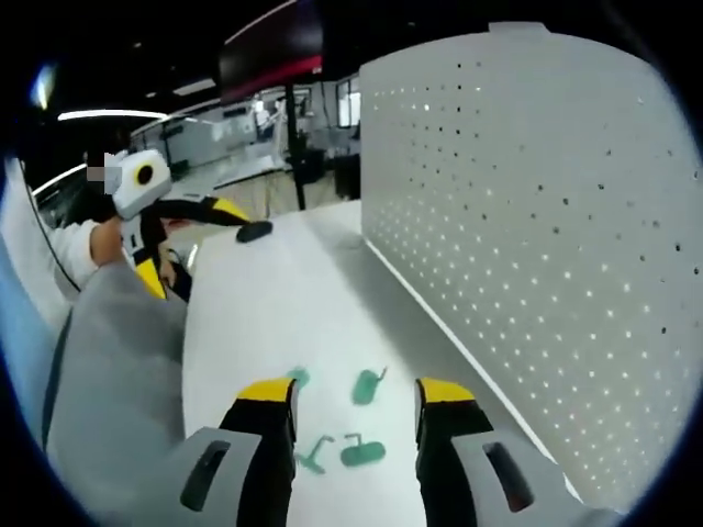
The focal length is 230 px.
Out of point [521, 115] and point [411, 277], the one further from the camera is point [411, 277].
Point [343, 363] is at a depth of 276 mm.
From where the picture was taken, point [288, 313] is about 346 mm away.
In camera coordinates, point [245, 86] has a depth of 593 mm.
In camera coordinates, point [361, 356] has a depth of 285 mm.
